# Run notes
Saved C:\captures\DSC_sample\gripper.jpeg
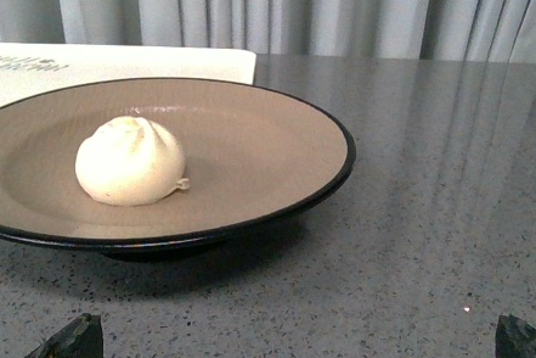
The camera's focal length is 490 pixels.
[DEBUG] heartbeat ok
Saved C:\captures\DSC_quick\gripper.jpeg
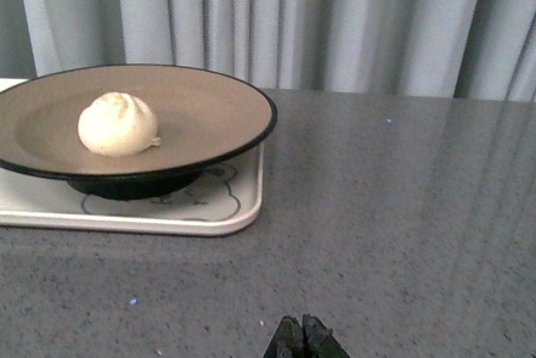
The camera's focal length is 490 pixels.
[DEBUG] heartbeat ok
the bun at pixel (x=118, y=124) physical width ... 5.7 cm
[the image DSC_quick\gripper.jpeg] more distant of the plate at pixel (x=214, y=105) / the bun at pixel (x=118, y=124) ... The plate
